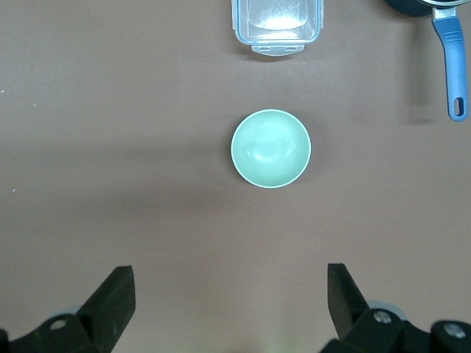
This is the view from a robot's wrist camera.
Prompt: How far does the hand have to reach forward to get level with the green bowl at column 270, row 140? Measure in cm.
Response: 44.1 cm

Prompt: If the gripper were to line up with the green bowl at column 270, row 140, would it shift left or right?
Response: right

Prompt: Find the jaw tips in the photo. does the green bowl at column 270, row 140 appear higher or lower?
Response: higher

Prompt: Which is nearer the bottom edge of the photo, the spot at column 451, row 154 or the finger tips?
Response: the finger tips

